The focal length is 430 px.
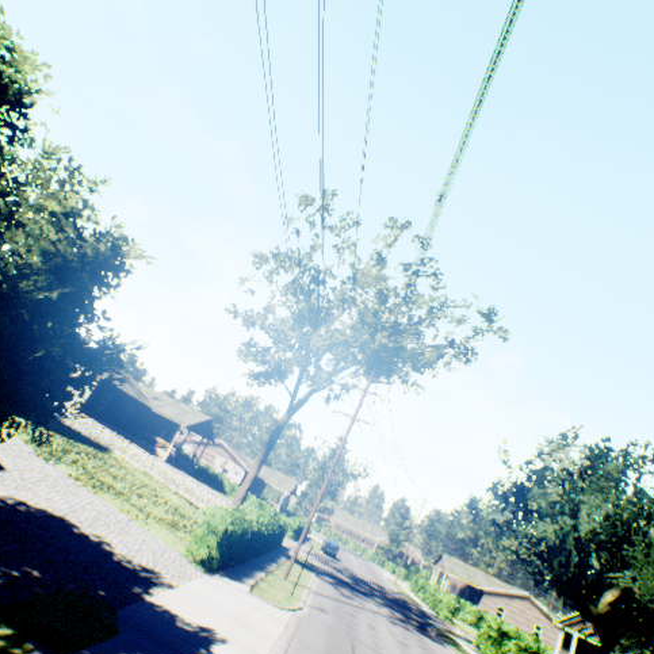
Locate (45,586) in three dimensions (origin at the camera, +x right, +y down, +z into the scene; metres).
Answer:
(-5.52, 5.10, 7.87)

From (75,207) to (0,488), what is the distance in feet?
28.6

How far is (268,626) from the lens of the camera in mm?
12656

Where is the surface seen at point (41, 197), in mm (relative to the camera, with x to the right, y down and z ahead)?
(-5024, -2254, 7381)

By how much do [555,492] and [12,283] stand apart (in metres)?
25.8

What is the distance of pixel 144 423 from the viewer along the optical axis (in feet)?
154

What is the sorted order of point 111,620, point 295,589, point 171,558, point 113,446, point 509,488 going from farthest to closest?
1. point 113,446
2. point 509,488
3. point 295,589
4. point 171,558
5. point 111,620

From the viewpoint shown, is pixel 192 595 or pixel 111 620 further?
pixel 192 595

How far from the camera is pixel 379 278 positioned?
24928 mm

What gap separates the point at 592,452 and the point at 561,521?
456 cm

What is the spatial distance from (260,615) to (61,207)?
13.0 m

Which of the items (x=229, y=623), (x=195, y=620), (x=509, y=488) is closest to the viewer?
(x=195, y=620)

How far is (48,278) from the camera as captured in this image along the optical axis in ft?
21.3

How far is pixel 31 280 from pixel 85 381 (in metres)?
2.04

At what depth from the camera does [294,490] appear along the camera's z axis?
245 feet

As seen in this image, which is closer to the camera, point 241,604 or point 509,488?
point 241,604

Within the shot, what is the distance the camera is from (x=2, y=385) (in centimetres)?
614

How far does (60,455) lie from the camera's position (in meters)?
19.2

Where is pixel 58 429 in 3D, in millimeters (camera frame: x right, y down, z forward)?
(-16142, 6235, 24688)

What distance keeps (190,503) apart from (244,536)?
1351cm

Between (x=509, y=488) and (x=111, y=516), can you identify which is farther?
(x=509, y=488)

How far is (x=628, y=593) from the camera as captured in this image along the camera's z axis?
65.7 ft

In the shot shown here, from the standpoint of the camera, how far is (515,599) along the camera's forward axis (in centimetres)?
6027
